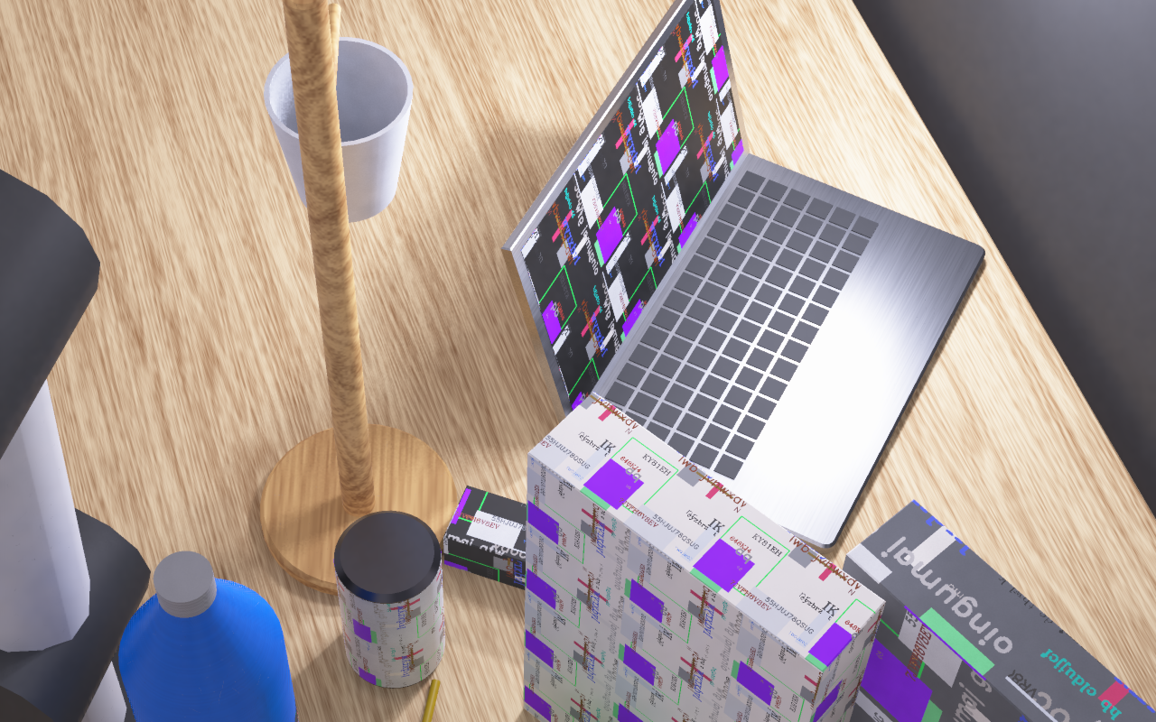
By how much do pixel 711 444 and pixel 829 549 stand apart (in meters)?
0.113

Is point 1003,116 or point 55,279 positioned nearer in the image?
point 55,279

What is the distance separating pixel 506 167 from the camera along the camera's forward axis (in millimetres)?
1626

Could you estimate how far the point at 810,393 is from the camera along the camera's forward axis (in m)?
1.493

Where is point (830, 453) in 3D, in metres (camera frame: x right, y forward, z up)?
(0.178, 1.464, -0.065)

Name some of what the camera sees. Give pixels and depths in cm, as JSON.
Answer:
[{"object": "can", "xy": [391, 598], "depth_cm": 126.4}]

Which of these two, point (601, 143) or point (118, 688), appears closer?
point (118, 688)

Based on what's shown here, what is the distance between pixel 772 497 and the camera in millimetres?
1441

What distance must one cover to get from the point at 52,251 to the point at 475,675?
0.519 meters

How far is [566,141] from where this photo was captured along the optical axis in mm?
1644

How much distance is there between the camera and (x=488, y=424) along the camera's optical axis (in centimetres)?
148.4

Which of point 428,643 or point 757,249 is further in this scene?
point 757,249

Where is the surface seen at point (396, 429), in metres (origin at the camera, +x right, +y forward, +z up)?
(-0.128, 1.465, -0.048)

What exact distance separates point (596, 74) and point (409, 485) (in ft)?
1.401

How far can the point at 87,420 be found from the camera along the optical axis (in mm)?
1477

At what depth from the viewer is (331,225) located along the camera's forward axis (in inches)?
45.94

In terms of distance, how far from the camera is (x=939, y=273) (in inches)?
61.47

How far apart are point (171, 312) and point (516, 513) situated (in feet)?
1.063
